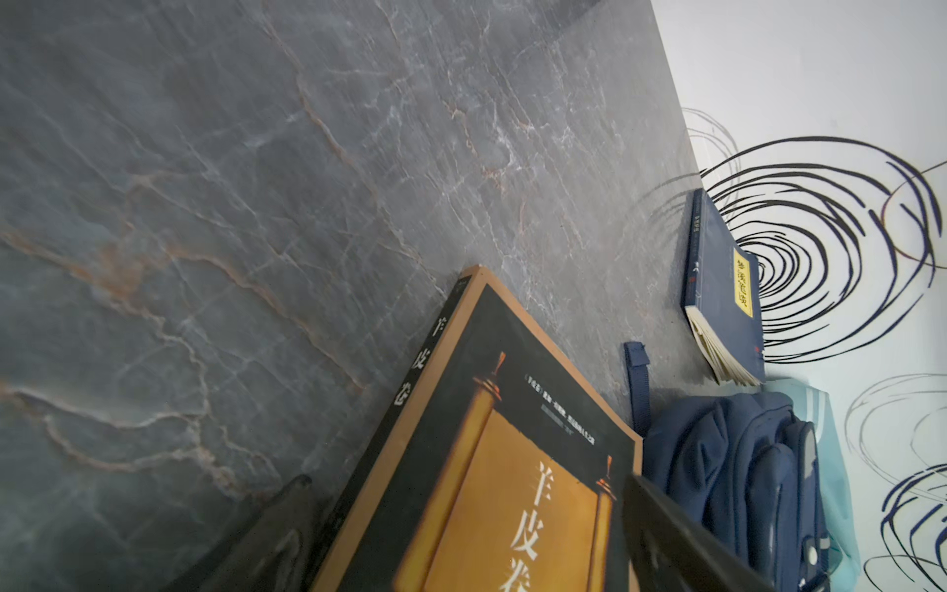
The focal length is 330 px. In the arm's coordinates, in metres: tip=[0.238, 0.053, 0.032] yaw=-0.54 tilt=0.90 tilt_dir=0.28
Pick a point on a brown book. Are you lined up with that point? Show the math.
Brown book: pixel (481, 498)
Where the gripper would land, going straight down: (431, 475)
Offset right in the image ≈ 0.022 m
Offset up in the image ≈ -0.011 m
Image right, in the arm's axes = (cos(yaw), sin(yaw)) = (cos(-0.54), sin(-0.54)) = (0.858, -0.514)
Image up, in the arm's axes = (-sin(yaw), cos(yaw)) = (0.514, 0.858)
Move = offset right × image right + offset up × image up = 0.022 × (0.858, -0.514) + (-0.011) × (0.514, 0.858) = (0.013, -0.021) m
Target = tip + move = (0.238, 0.053) + (0.013, -0.021) = (0.251, 0.032) m
Distance to move = √(0.013² + (-0.021)²) = 0.025 m
Lined up (within 0.02 m)? 0.025 ≥ 0.02, so no
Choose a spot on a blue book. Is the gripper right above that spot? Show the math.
Blue book: pixel (721, 284)
Where the gripper would land, going straight down: (431, 475)
Offset right in the image ≈ 0.386 m
Offset up in the image ≈ 0.107 m
Image right, in the arm's axes = (cos(yaw), sin(yaw)) = (cos(-0.54), sin(-0.54)) = (0.858, -0.514)
Image up, in the arm's axes = (-sin(yaw), cos(yaw)) = (0.514, 0.858)
Move = offset right × image right + offset up × image up = 0.386 × (0.858, -0.514) + 0.107 × (0.514, 0.858) = (0.386, -0.107) m
Target = tip + move = (0.238, 0.053) + (0.386, -0.107) = (0.624, -0.054) m
Distance to move = √(0.386² + (-0.107)²) = 0.401 m
Lined up (within 0.02 m)? 0.401 ≥ 0.02, so no
